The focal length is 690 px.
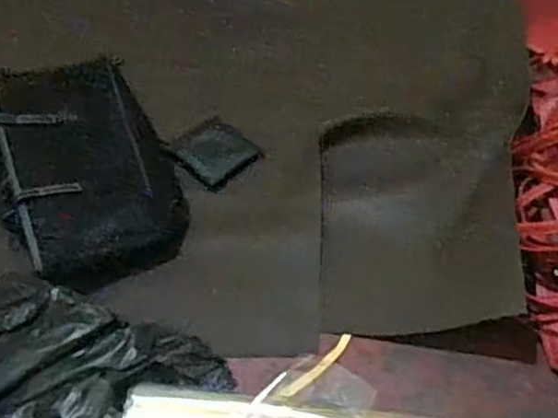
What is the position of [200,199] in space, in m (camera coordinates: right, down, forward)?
(-0.116, -0.014, 1.027)

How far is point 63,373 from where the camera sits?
31.90 inches

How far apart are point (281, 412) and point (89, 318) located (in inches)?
10.80

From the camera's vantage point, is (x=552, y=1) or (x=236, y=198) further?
(x=552, y=1)

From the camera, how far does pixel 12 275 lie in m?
0.85

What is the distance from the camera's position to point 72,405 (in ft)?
2.62

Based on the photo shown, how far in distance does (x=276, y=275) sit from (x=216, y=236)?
4.01 inches

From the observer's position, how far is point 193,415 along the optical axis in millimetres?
797

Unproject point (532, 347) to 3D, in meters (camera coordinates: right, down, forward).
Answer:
(0.309, 0.169, 0.838)

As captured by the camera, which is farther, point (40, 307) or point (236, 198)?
point (236, 198)

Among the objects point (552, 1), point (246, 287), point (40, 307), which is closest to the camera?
point (40, 307)

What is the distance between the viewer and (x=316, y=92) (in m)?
1.07

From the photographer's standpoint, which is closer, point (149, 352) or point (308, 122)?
point (149, 352)

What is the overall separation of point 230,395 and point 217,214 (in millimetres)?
286

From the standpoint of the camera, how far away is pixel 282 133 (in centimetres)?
107.5

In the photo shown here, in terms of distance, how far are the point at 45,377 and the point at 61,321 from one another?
2.70 inches

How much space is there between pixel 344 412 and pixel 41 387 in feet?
1.13

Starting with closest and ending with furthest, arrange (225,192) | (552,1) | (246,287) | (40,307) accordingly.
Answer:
(40,307) < (246,287) < (225,192) < (552,1)

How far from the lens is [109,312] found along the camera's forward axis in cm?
86.4

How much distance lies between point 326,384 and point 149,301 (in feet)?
0.86

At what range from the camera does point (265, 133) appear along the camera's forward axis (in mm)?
1076

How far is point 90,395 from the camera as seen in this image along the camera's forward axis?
0.81 metres

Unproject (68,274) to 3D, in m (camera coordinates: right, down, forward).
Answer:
(-0.259, 0.081, 0.860)
